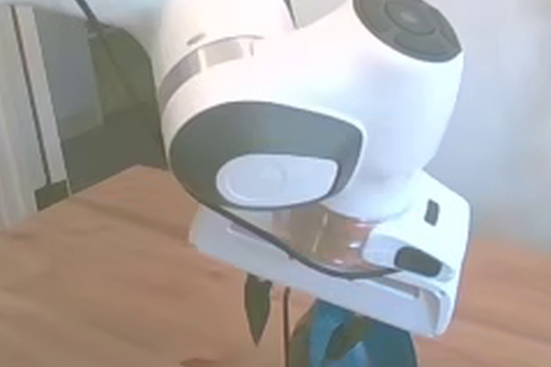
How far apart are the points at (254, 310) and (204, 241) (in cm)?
8.3
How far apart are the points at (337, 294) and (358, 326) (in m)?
0.044
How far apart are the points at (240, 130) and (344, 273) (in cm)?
20.0
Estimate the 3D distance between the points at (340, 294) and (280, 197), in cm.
16.7
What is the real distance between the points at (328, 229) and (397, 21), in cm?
15.2
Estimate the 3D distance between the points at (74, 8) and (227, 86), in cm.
12.3
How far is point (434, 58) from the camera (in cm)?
50.0
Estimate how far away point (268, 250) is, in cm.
64.8
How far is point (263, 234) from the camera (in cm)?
64.3
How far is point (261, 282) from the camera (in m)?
0.683
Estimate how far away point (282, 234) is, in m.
0.638
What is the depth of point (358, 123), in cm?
51.2
